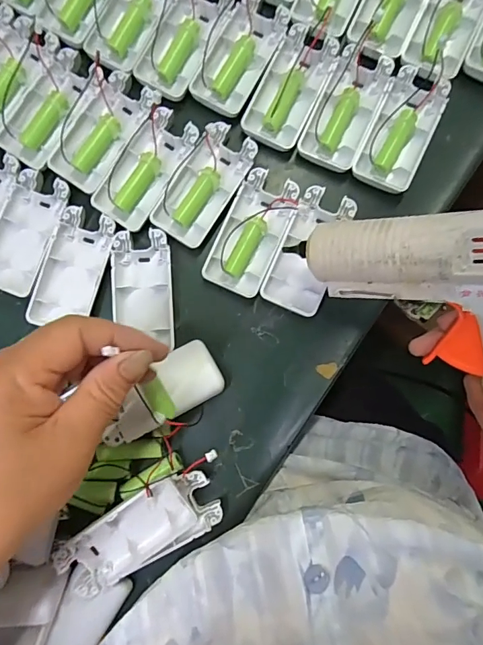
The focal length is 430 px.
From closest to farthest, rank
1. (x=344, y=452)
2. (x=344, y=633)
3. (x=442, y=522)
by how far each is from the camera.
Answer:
(x=344, y=633) < (x=442, y=522) < (x=344, y=452)

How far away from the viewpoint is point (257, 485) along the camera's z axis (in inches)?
13.03

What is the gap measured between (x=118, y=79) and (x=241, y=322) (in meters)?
0.215

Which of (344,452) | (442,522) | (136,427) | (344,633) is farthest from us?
(344,452)

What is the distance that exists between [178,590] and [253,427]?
0.129m

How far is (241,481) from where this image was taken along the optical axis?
1.093 feet

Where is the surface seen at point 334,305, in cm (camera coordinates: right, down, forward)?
(7.2, -1.3, 33.5)

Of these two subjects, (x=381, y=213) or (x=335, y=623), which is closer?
(x=335, y=623)

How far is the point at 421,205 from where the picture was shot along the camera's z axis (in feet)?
1.135

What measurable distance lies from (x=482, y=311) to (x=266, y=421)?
0.170 metres

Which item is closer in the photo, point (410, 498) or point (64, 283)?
point (410, 498)

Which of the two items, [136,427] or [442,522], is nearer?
[442,522]

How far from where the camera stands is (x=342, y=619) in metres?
0.222

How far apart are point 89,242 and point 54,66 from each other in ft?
0.463

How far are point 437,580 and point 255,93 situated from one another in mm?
343

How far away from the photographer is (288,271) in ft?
1.118

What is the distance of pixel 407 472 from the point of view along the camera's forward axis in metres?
0.380

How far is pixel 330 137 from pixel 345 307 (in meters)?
0.132

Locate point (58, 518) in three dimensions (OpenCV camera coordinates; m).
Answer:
(-0.135, 0.145, 0.320)

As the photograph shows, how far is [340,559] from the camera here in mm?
241

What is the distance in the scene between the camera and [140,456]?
323mm

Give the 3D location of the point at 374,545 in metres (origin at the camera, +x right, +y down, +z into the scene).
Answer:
(0.072, 0.120, 0.233)

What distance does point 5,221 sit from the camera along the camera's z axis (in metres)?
0.342
